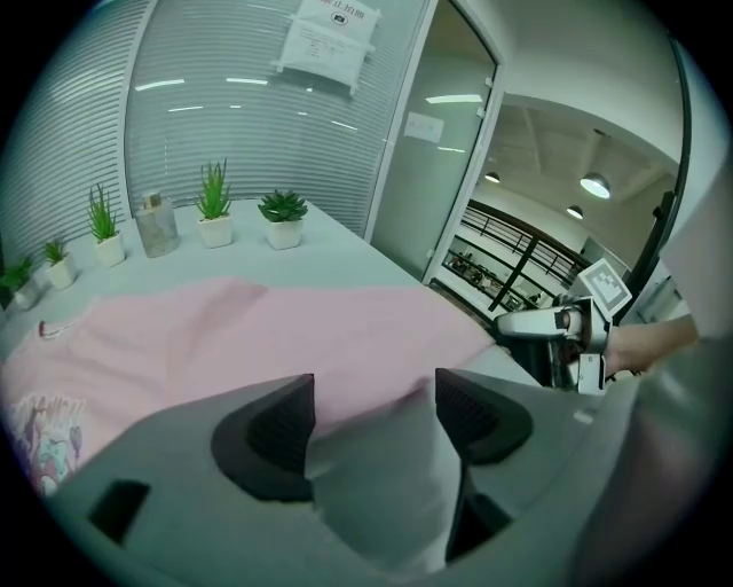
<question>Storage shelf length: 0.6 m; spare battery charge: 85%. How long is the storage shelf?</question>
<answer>The storage shelf is 0.6 m long.</answer>
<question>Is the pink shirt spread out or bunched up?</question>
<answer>The pink shirt is spread out on the table.</answer>
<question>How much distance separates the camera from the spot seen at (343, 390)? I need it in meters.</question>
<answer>0.110 m</answer>
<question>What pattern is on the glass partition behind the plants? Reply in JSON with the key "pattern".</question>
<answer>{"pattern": "horizontal stripes"}</answer>
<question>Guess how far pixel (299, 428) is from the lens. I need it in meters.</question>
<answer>0.060 m</answer>
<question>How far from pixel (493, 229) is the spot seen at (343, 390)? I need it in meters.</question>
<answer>2.002 m</answer>
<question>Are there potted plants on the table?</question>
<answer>Yes, several small potted plants stand on the table.</answer>
